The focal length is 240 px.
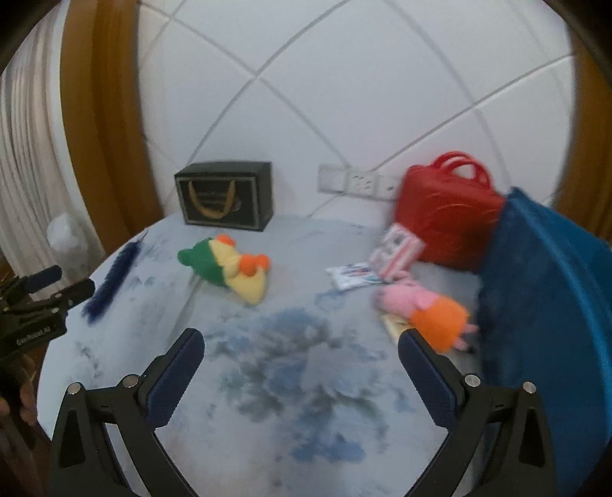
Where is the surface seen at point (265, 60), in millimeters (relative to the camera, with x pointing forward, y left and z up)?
(451, 94, 526)

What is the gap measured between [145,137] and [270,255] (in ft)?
2.161

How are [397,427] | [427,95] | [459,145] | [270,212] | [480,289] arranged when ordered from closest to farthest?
1. [397,427]
2. [480,289]
3. [427,95]
4. [459,145]
5. [270,212]

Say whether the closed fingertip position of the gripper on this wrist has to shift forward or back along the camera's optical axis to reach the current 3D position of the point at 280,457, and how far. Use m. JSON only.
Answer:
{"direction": "forward", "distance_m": 0.122}

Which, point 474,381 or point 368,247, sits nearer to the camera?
point 474,381

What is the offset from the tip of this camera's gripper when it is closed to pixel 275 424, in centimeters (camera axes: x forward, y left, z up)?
(16.3, 3.9, -21.1)

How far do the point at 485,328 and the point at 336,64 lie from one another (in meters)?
0.677

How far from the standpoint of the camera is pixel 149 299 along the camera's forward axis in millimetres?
466

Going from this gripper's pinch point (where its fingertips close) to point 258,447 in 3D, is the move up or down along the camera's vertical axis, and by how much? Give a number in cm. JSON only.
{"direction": "down", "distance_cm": 23.6}

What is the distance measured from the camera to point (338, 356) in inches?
15.19

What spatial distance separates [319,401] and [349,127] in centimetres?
61.8

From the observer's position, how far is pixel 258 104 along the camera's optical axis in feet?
1.764

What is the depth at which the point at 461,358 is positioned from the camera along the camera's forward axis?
13.96 inches

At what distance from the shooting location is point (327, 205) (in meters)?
0.698

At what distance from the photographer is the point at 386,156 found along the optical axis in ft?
1.862

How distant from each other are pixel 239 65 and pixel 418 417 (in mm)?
885

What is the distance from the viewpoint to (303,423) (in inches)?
11.62

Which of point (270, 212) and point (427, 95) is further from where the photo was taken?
point (270, 212)

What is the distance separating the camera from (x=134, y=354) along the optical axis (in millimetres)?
354

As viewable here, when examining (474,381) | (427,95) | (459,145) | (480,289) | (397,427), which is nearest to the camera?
(474,381)

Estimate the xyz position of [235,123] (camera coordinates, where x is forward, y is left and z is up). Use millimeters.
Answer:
(582, 192, 397)

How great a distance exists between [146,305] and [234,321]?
226 millimetres

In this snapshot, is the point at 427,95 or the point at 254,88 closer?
the point at 427,95

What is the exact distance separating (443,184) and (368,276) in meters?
0.276

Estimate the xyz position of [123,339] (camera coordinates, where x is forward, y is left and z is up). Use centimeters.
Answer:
(37.6, 37.8, -16.7)

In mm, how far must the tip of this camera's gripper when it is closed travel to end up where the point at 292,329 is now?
315

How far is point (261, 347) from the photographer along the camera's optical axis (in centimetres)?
39.8
